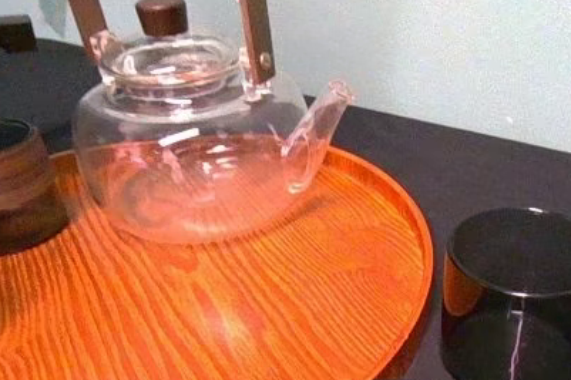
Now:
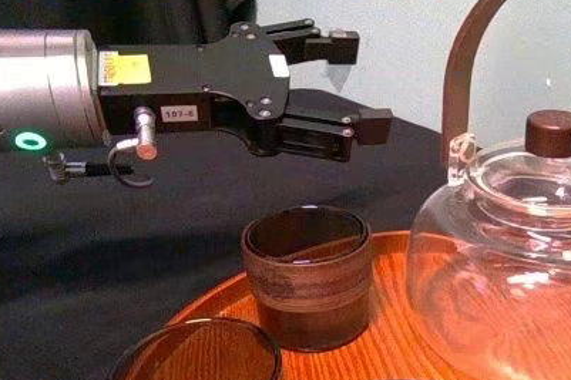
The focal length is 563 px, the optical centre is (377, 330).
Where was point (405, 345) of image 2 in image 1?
[101, 232]
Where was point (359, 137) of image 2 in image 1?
[5, 46]
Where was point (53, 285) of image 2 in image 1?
out of view
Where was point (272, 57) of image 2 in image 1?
out of view
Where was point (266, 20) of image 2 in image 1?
out of view
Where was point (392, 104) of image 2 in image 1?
hidden
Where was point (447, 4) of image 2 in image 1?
out of view
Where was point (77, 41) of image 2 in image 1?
out of view
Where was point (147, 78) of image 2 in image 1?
out of view
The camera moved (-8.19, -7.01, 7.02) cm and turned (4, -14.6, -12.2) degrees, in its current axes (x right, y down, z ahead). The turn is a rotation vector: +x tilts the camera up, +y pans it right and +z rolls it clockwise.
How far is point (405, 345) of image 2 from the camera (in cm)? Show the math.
Match in image 1: (101, 232)
Lens distortion: small
Without the rotation = (101, 232) rotated by (-4, 14.6, 12.2) degrees = (283, 242)
Disparity in x = 283 − 405 = -122 px
Pixels from centre = 283 − 377 = -94 px
Depth = (focal length × move right − pixels from centre × move ahead) ÷ disparity = (563 × (-8.19) − (-94) × 7.02) ÷ (-122) = (-4610.97 − (-659.88)) ÷ (-122) = -3951.09 ÷ (-122) = 32.4 cm
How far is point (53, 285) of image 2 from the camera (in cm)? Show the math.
Match in image 1: out of view, so can't triangulate
Depth ≈ 38.9 cm
